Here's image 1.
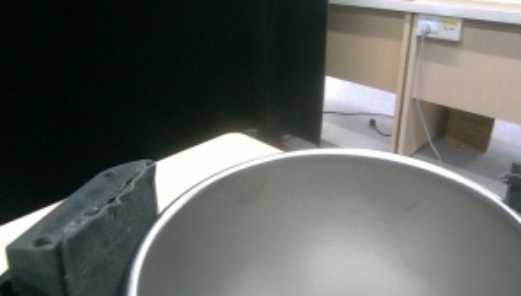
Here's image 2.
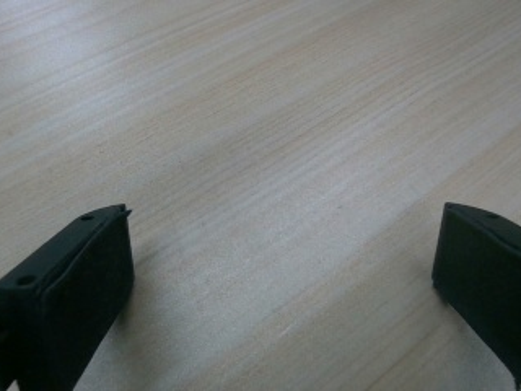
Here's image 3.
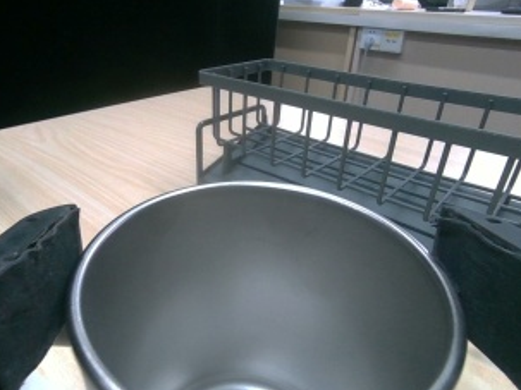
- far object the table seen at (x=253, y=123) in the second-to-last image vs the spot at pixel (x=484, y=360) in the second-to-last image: the table seen at (x=253, y=123) in the second-to-last image
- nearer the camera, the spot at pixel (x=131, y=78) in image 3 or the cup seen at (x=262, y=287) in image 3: the cup seen at (x=262, y=287) in image 3
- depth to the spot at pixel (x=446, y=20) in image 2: 0.16 m
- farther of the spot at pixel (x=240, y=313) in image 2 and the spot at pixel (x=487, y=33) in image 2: the spot at pixel (x=487, y=33) in image 2
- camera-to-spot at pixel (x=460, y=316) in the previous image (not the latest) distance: 0.10 m
